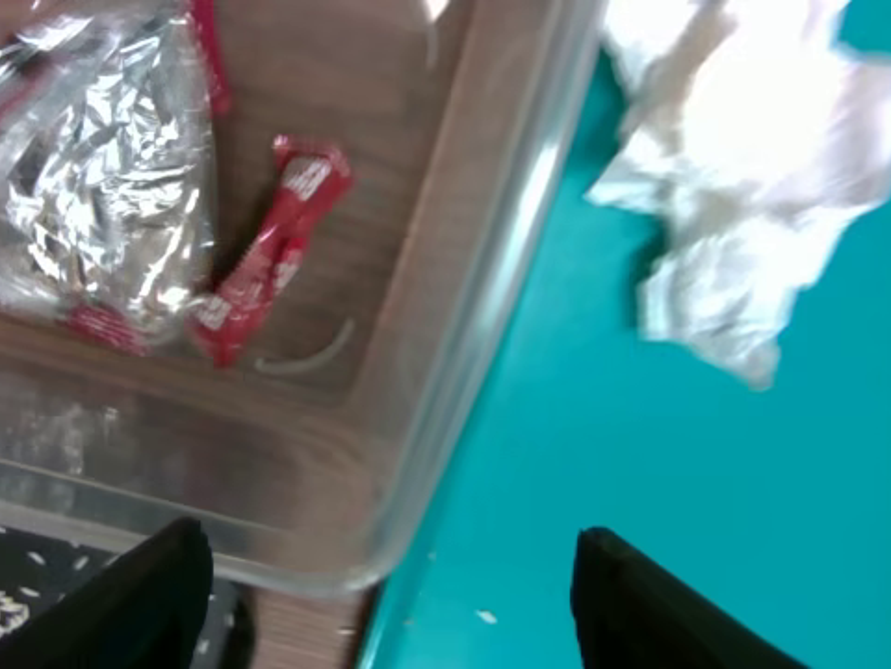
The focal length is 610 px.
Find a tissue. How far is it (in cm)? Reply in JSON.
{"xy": [769, 121], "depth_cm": 17.0}
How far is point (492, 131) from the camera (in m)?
0.216
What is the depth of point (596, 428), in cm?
23.3
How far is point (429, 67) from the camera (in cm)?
20.6
